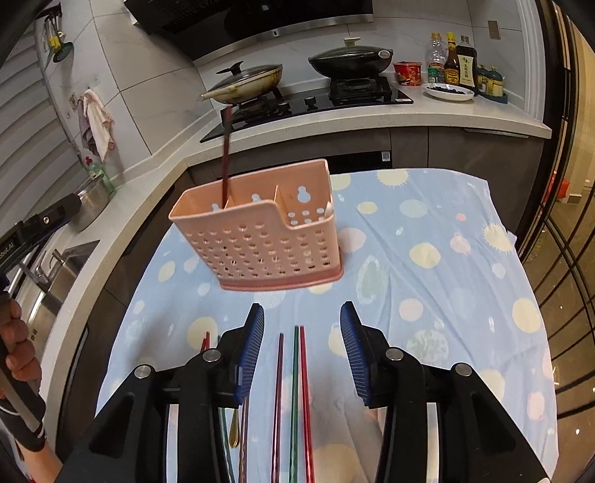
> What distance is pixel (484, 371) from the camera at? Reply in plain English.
6.6 inches or so.
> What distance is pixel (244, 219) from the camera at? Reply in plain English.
9.1 inches or so.
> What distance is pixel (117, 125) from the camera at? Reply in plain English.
24.6 inches or so.
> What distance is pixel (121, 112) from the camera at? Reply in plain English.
23.2 inches or so.
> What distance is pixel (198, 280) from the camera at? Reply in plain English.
14.5 inches or so.
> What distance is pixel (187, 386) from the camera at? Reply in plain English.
2.3 inches or so.
